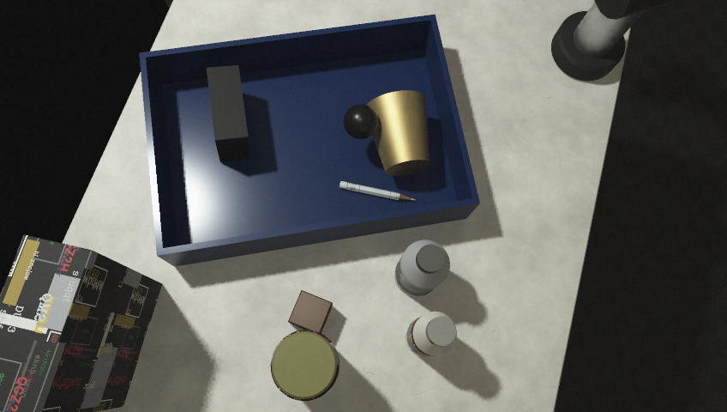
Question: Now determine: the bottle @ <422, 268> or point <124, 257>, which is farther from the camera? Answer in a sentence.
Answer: Point <124, 257> is further.

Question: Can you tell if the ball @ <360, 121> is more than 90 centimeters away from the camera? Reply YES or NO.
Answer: NO.

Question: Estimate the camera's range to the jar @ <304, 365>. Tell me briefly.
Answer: Estimated at 56.4 centimeters.

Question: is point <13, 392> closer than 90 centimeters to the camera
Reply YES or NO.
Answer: YES.

